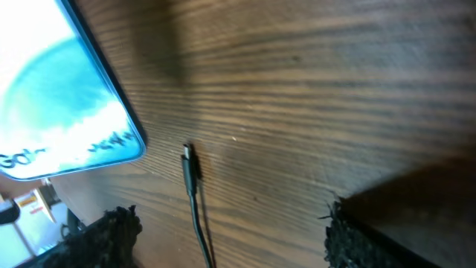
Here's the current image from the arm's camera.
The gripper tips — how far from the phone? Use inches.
3.2 inches
